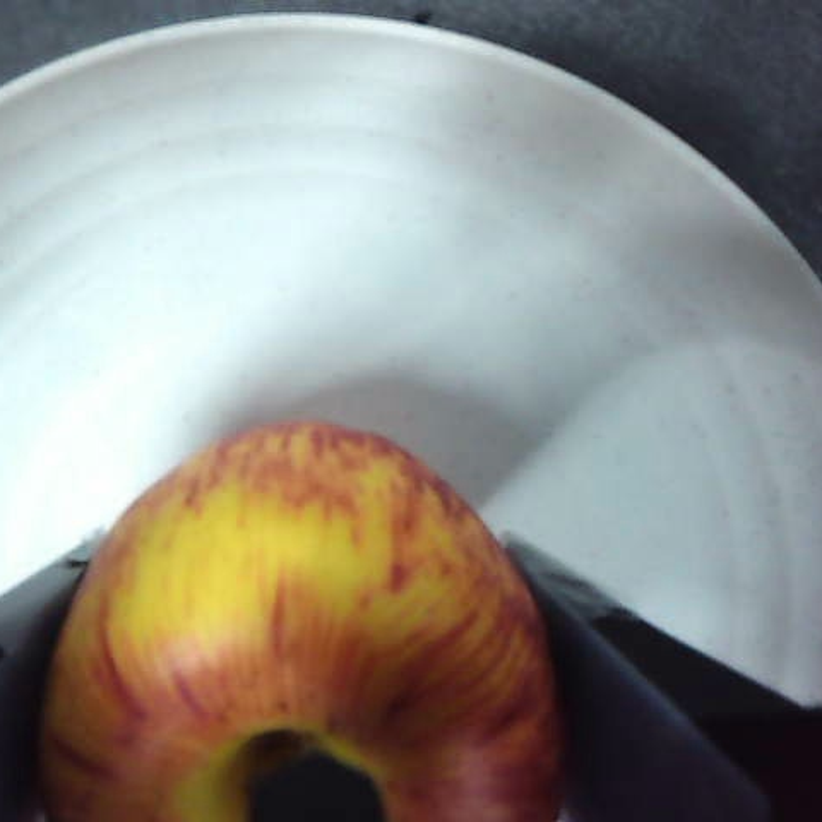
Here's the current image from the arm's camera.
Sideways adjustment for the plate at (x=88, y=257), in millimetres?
Left: 37 mm
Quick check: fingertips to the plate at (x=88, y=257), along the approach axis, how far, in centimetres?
1.7 cm
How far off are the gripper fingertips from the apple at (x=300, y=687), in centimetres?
5.6 cm
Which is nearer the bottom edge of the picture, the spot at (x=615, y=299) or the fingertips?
The fingertips
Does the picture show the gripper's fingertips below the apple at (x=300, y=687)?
No
